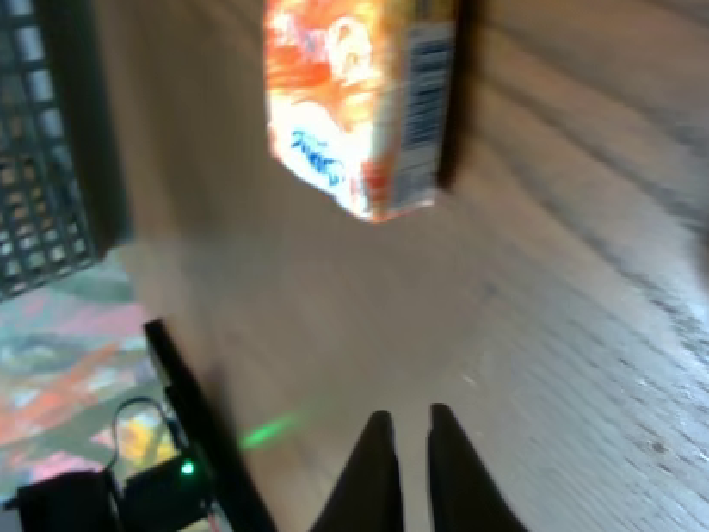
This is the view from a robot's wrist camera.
Query: Say the depth of point (x=38, y=302).
A. 100.5 cm B. 145.5 cm
Result: A
Query: Say the depth of point (x=410, y=424).
A. 41.6 cm B. 20.6 cm C. 84.0 cm
Result: B
Query: Say the depth of point (x=241, y=517).
A. 49.4 cm B. 24.5 cm
Result: A
Query: Say the depth of point (x=444, y=479).
A. 6.7 cm B. 11.2 cm
Result: A
Query: Say the depth of point (x=310, y=214).
A. 10.4 cm B. 49.2 cm C. 22.7 cm D. 106.9 cm
Result: C
Query: Say the depth of point (x=203, y=66).
A. 75.0 cm B. 28.3 cm C. 46.1 cm D. 122.0 cm
Result: B
Query: Estimate the distance from the camera to point (x=308, y=484).
A. 34.3 cm B. 20.3 cm
Result: A
